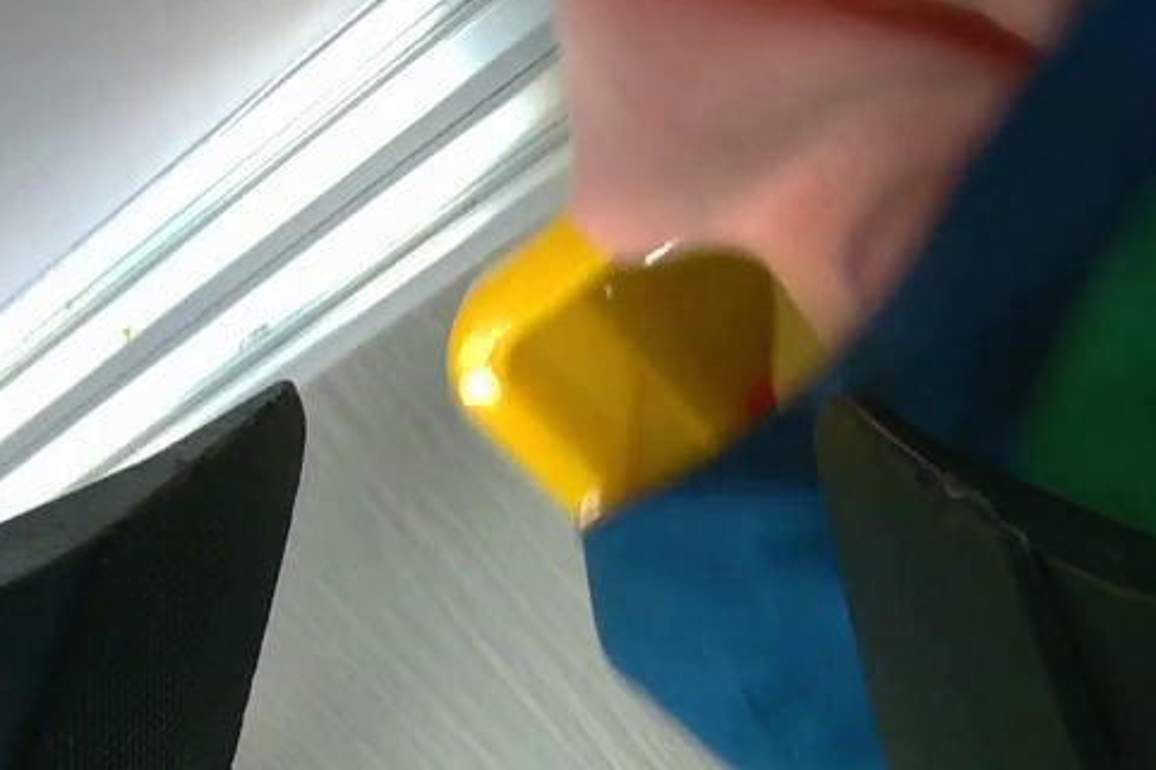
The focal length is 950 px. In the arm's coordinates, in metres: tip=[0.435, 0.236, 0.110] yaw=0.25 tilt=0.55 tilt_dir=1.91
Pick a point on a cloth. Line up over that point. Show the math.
Cloth: at (809, 3)
Where the gripper would land: (577, 349)
Gap right in the image ≈ 0.032 m
Gap up in the image ≈ 0.062 m
Image right, in the arm's axes = (cos(yaw), sin(yaw)) = (cos(0.25), sin(0.25)) = (0.969, 0.247)
Image up, in the arm's axes = (-sin(yaw), cos(yaw)) = (-0.247, 0.969)
Move = gap right · image right + gap up · image up = 0.032 · (0.969, 0.247) + 0.062 · (-0.247, 0.969) = (0.016, 0.068) m
New position = tip + move = (0.435, 0.236) + (0.016, 0.068) = (0.451, 0.304) m
Length of the move = √(0.016² + 0.068²) = 0.070 m
Lined up before the move (within 0.02 m)? 0.070 ≥ 0.02, so no
